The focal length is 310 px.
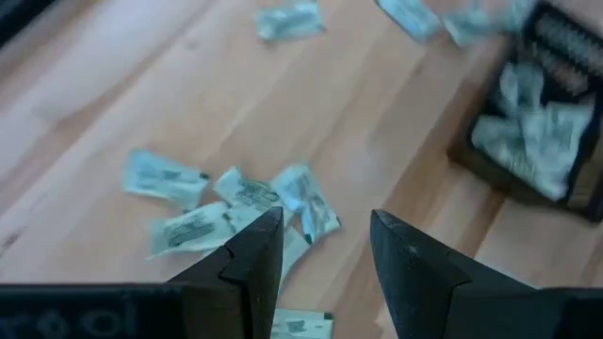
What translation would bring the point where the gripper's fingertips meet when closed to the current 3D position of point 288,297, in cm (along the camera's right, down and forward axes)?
(-2.1, 7.5, 11.9)

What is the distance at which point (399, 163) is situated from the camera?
0.857 ft

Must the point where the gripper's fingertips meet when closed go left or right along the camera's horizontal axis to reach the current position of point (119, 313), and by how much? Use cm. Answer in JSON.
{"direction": "left", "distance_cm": 3.2}

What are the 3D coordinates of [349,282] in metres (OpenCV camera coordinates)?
(0.035, 0.085, 0.236)

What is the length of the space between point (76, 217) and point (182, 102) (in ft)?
0.382

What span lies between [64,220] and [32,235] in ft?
0.073

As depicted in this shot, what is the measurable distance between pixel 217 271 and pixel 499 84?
0.259 meters

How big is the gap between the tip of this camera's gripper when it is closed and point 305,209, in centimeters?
13.4

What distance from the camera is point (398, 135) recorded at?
0.266 metres

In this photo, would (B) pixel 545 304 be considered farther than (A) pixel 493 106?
No

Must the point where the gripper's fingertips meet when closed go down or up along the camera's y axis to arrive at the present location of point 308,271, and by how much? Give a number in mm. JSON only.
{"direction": "down", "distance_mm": 57}

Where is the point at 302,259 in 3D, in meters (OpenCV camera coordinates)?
(0.000, 0.067, 0.236)

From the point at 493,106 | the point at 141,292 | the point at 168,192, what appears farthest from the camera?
the point at 493,106

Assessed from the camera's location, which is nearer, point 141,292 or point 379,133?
point 141,292

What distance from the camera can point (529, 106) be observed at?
26.2cm

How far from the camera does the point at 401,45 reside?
28.6cm

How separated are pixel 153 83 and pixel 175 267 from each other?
14.9 centimetres

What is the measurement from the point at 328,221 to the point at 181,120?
5.67 inches

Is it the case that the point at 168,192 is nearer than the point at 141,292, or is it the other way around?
the point at 141,292

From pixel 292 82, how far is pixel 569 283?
0.959ft

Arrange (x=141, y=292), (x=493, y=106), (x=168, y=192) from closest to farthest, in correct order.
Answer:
(x=141, y=292), (x=168, y=192), (x=493, y=106)

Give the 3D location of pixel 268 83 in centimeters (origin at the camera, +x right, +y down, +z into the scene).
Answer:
(-3.0, -7.6, 26.2)

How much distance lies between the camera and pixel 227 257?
0.228ft

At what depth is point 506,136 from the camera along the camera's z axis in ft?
0.832

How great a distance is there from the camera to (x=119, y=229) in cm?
22.4

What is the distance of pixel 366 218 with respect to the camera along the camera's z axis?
248 mm

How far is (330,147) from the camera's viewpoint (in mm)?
257
